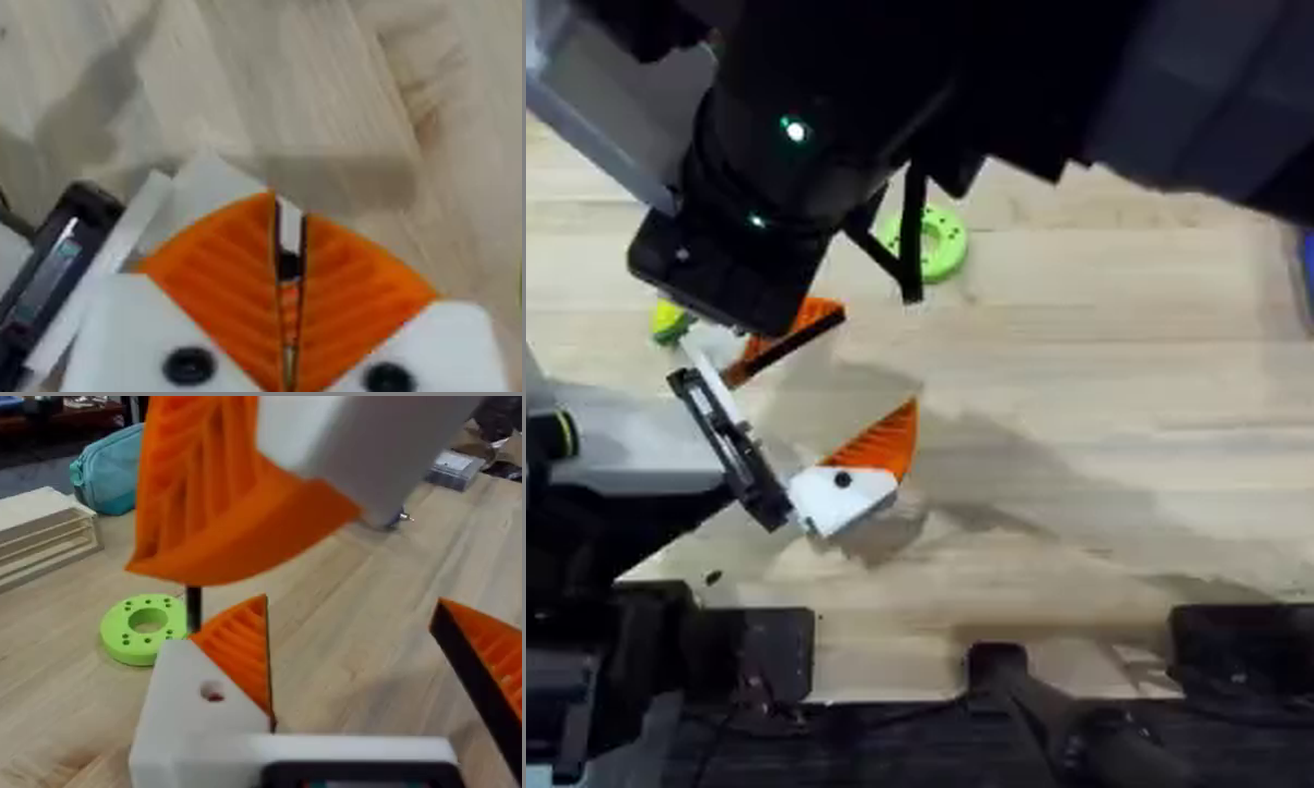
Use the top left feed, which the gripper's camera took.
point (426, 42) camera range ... 0.43 meters
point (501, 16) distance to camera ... 0.43 meters
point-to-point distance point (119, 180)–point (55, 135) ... 0.04 meters
